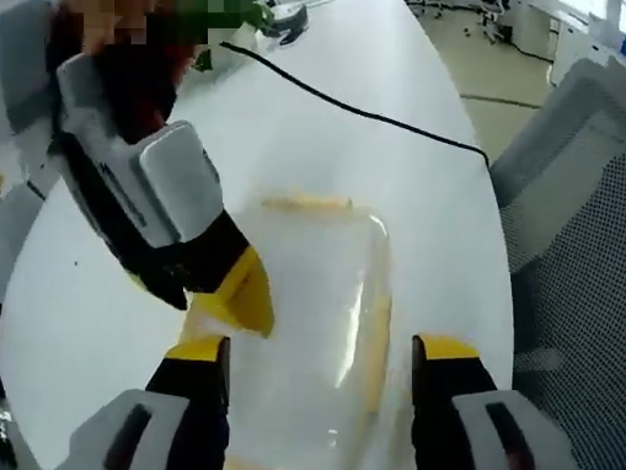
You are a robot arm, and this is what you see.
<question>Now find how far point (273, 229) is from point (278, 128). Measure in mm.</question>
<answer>176 mm</answer>
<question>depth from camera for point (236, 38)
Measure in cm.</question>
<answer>48.5 cm</answer>
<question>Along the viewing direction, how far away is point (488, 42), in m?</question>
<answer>2.057 m</answer>
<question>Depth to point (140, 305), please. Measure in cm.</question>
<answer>24.7 cm</answer>
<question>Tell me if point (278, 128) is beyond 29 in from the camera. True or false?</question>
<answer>false</answer>
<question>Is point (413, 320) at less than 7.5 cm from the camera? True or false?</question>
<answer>false</answer>
